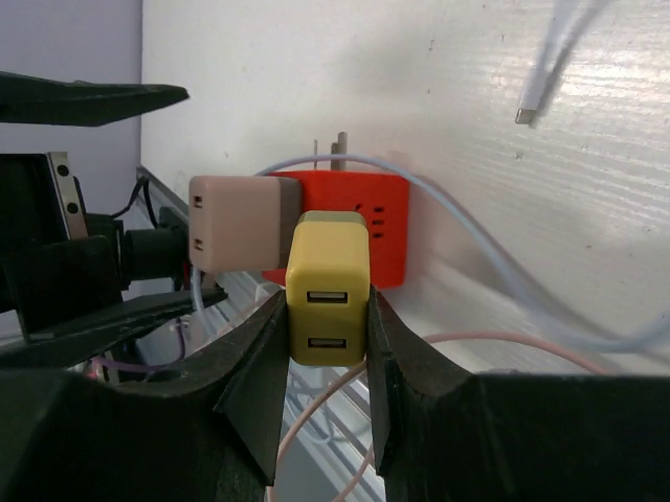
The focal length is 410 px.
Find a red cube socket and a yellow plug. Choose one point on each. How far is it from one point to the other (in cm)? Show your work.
Red cube socket: pixel (373, 194), depth: about 20.0 cm
Yellow plug: pixel (329, 258), depth: about 12.8 cm
Offset across the image: about 3.5 cm
Depth offset = 20.0 - 12.8 = 7.2 cm
Total distance = sqrt(offset across the image^2 + depth offset^2) = sqrt(3.5^2 + 7.2^2) = 8.0 cm
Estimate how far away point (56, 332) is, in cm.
17.5
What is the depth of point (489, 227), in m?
0.180
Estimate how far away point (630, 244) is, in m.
0.137
